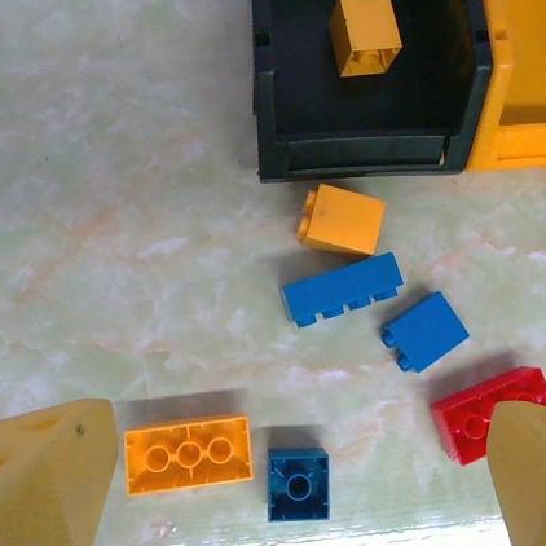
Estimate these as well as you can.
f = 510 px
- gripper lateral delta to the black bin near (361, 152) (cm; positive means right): +3.1
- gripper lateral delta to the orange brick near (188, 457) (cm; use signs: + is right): -6.0
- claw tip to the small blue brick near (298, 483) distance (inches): 8.0
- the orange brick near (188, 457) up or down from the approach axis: down
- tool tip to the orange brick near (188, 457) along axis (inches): 4.2
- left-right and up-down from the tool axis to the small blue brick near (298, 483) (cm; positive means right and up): -0.2, -17.6
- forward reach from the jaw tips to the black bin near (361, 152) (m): 0.202
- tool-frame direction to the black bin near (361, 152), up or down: down
